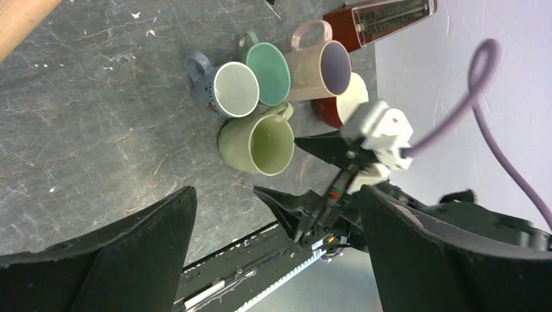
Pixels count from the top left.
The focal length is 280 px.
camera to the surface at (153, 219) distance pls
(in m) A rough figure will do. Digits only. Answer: 0.10
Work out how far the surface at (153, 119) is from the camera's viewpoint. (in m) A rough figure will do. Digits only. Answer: 0.37
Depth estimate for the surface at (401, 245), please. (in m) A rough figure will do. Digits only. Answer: 0.10
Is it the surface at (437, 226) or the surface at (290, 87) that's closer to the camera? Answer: surface at (437, 226)
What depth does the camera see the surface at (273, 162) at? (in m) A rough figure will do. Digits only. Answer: 0.44
